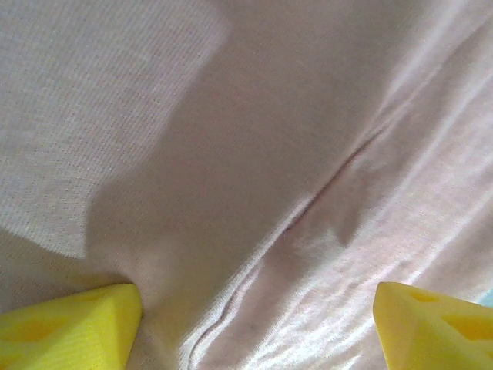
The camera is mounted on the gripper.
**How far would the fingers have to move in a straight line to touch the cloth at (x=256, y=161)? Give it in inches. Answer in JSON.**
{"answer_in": 1.7}

